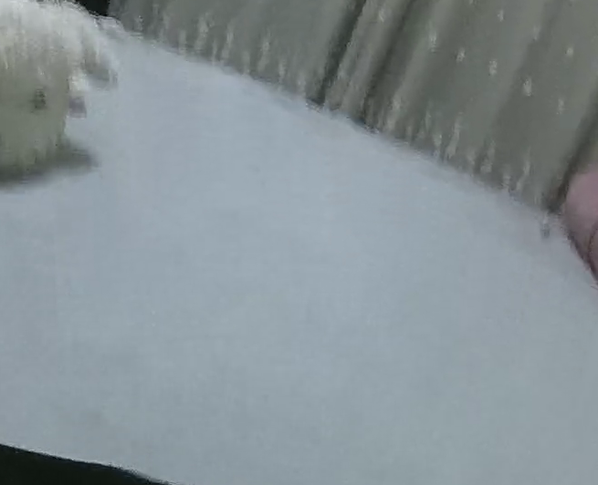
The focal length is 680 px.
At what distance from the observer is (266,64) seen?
230.5 cm

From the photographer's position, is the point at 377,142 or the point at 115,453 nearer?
the point at 115,453

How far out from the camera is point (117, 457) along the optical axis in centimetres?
20.4

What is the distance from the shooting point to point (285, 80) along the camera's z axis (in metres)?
2.298

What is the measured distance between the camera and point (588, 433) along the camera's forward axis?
37.5 cm

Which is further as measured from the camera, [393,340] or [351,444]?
[393,340]

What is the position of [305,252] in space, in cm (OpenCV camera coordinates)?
(0.4, 0.6, 47.0)

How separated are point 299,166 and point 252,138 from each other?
7.4cm

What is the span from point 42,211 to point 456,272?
35.8 cm

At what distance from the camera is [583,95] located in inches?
80.49

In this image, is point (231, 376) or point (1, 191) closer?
point (231, 376)

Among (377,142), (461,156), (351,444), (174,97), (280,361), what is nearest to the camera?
(351,444)

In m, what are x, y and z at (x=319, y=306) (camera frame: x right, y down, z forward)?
(0.012, 0.037, 0.390)

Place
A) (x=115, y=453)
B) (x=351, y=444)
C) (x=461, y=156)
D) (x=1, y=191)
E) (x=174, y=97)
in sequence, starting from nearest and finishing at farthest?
(x=115, y=453), (x=351, y=444), (x=1, y=191), (x=174, y=97), (x=461, y=156)

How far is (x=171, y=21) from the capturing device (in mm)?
2362

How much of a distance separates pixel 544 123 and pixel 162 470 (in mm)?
2136

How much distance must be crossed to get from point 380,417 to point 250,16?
218.3 cm

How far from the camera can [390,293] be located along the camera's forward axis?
460 millimetres

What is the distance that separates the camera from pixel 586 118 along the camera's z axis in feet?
6.736

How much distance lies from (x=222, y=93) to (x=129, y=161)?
1.745ft

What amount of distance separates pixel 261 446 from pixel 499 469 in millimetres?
122

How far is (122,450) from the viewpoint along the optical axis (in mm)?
208

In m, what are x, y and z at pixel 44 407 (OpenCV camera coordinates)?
(-0.086, 0.054, 0.212)
